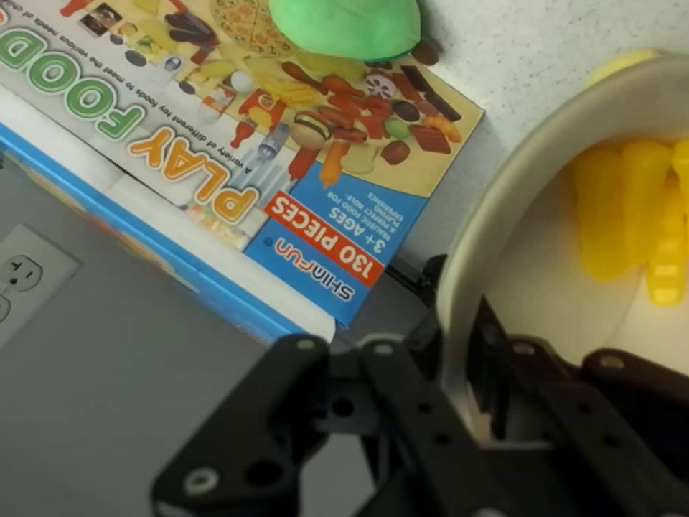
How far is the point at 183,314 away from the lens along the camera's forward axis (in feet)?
2.874

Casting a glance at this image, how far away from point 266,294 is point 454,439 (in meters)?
0.180

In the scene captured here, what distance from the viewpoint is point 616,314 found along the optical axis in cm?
20.2

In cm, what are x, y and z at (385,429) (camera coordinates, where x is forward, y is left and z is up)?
(11.0, -0.9, -3.6)

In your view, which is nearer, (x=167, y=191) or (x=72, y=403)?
(x=167, y=191)

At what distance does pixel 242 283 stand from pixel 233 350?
65.3cm

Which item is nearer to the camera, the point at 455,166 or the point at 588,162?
the point at 588,162

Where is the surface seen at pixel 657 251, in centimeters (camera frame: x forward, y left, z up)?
(18.5, -11.0, 0.2)

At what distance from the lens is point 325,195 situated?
279mm

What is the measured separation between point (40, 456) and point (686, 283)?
0.879 metres

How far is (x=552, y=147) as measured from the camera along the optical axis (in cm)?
13.3

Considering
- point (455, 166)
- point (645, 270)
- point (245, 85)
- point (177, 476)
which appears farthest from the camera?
point (455, 166)

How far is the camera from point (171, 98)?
272 mm

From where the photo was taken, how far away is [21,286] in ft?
2.739

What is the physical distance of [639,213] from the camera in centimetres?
17.1

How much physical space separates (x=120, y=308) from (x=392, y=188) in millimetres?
700

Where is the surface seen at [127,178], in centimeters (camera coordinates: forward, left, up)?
(26.1, 10.7, 3.9)

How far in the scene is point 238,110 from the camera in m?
0.279

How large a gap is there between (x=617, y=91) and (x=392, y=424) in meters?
0.100

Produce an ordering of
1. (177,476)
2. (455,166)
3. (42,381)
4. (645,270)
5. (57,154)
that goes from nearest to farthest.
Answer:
(177,476) < (645,270) < (57,154) < (455,166) < (42,381)

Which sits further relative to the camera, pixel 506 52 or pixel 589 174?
pixel 506 52

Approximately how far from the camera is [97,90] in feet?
0.872

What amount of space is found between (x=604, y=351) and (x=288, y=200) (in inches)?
7.24
